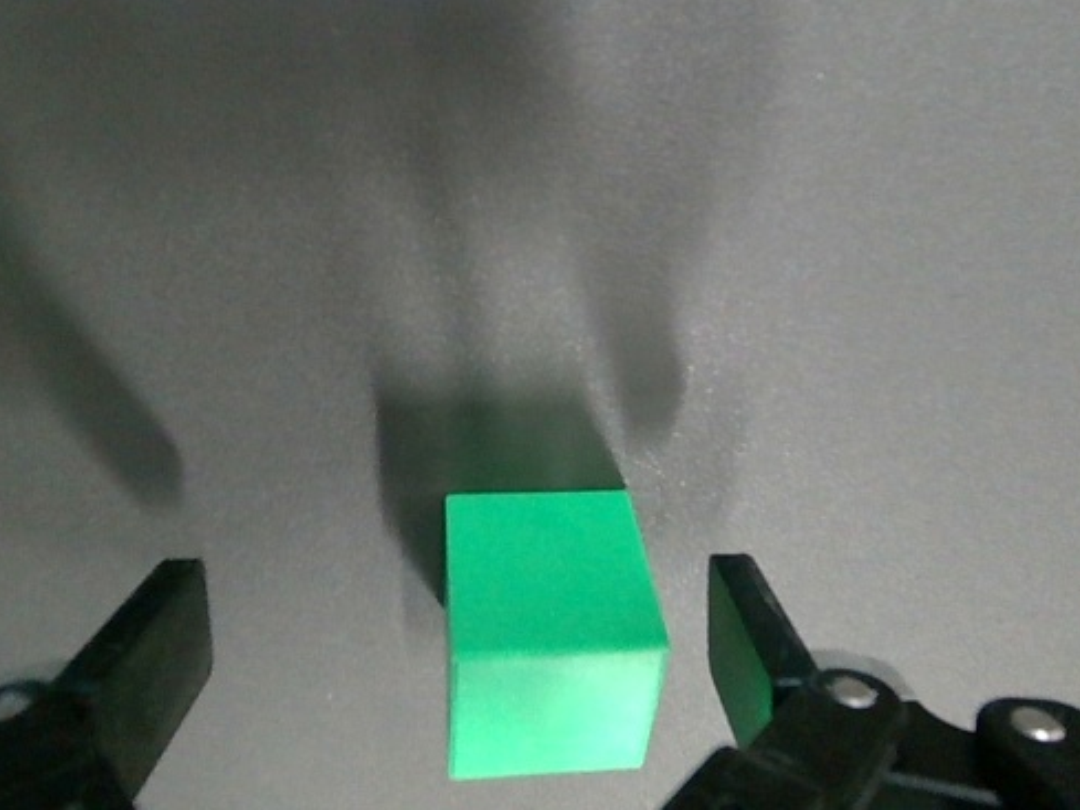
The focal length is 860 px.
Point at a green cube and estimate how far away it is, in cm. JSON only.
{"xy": [551, 656], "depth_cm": 13.3}
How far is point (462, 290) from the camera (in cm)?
13.2
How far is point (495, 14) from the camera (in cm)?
11.1
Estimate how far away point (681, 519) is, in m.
0.164
